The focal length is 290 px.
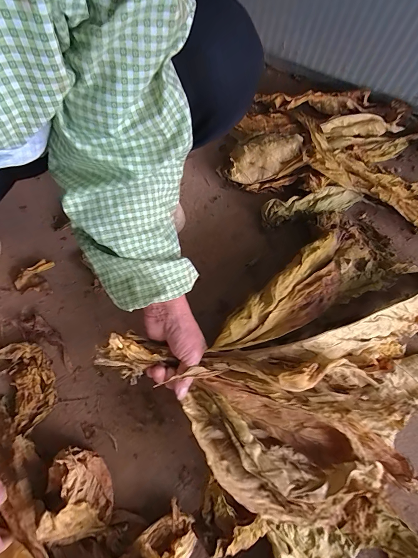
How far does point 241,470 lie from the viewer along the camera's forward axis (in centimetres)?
32.9

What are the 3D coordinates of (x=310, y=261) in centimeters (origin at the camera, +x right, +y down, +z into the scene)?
(16.3, -2.9, 46.2)

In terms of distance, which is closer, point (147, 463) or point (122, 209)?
point (122, 209)

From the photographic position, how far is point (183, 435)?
0.436 meters

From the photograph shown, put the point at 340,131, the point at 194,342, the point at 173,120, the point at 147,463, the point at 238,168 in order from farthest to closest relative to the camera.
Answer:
the point at 340,131
the point at 238,168
the point at 147,463
the point at 194,342
the point at 173,120

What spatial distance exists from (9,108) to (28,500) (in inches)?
16.91

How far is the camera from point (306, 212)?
0.561 meters

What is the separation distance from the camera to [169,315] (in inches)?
13.16

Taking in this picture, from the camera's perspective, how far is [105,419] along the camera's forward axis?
1.429 feet

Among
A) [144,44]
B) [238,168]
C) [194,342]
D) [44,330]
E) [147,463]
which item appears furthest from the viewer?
[238,168]

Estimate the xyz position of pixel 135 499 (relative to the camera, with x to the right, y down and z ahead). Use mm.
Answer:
(-102, 307, 401)

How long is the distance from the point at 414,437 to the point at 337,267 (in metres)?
0.286

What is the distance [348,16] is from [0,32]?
0.735m

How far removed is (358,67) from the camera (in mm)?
680

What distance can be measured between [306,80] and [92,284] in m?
0.694

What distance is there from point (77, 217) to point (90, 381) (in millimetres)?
280

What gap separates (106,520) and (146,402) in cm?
14.9

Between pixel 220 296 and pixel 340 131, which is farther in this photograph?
pixel 340 131

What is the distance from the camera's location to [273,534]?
0.352 metres

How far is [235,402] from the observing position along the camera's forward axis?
35.1 centimetres

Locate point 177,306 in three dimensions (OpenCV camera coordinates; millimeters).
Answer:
(-36, 32, 335)

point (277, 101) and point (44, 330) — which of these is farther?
point (277, 101)

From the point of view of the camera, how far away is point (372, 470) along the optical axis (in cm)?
32.8
